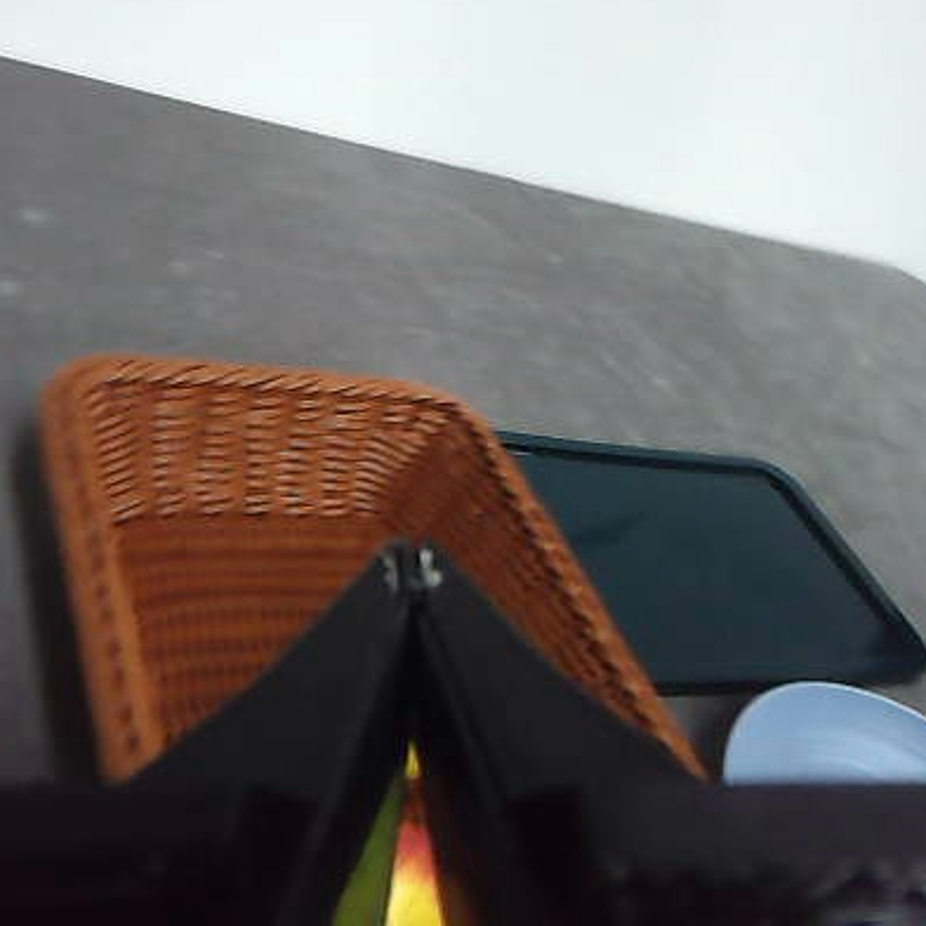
How far in front of the end effector tip, along its axis, is the basket seen at (255, 505)? Tell me briefly. The basket seen at (255, 505) is 288 mm ahead.
The basket seen at (255, 505) — left of the gripper or not? Yes
